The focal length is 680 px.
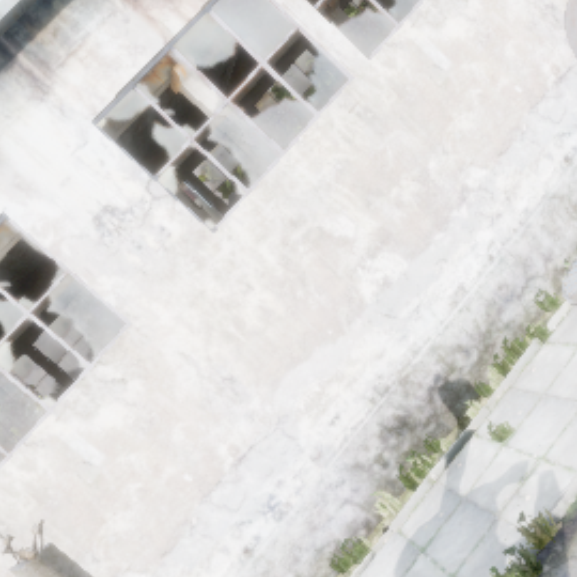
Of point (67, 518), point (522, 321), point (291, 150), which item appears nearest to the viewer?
point (67, 518)

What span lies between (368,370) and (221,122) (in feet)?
20.5

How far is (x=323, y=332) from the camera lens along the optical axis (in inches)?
457

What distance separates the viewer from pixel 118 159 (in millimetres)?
11033

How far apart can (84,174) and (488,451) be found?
25.3ft

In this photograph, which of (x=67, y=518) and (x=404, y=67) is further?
(x=404, y=67)

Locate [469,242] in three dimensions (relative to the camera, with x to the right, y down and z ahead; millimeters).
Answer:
(3209, -817, 12220)

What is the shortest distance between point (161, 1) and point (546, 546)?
9851 mm

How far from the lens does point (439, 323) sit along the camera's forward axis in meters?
12.0

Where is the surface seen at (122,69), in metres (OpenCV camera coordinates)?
(-2.69, -3.55, 11.10)

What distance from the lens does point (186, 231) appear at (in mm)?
11212

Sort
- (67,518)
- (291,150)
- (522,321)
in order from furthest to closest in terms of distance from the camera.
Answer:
1. (522,321)
2. (291,150)
3. (67,518)

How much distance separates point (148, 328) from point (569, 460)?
648 cm

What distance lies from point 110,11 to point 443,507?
946 centimetres

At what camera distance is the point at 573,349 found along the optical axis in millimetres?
10786

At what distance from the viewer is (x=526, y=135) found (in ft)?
41.1

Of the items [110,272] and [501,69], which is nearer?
[110,272]

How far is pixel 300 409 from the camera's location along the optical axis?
11.5 metres

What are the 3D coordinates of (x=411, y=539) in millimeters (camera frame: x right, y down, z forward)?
(1887, 3868, 10514)

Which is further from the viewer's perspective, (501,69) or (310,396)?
(501,69)

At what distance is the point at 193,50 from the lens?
1427 cm

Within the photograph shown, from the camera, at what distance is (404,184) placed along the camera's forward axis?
1202cm

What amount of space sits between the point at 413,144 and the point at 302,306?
3.50 m
